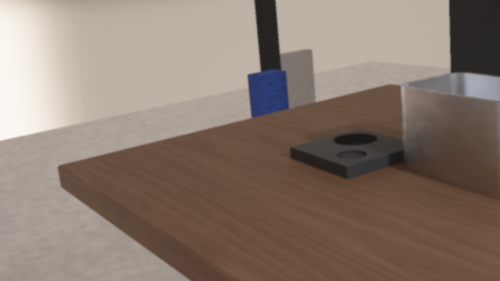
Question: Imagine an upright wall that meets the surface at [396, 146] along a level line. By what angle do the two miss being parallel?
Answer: 89 deg

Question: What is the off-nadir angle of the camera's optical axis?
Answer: 75 deg

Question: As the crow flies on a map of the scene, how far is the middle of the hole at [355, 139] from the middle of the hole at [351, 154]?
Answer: 5.8cm

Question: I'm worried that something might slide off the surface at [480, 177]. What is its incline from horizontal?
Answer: 90 deg

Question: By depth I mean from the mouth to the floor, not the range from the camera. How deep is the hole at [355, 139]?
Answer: 1.2cm

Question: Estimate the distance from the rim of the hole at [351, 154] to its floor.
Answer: 0.3cm

